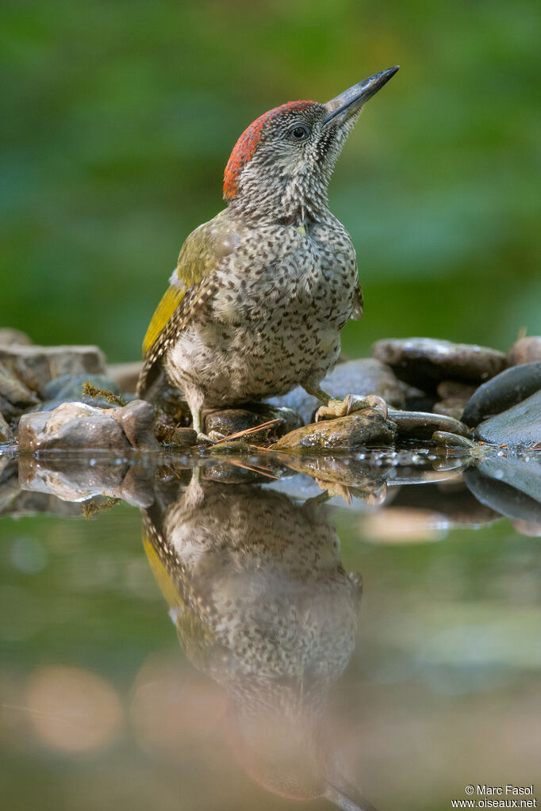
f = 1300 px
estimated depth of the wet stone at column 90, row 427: 71 centimetres
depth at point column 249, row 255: 72 centimetres
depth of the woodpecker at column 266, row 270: 72 centimetres
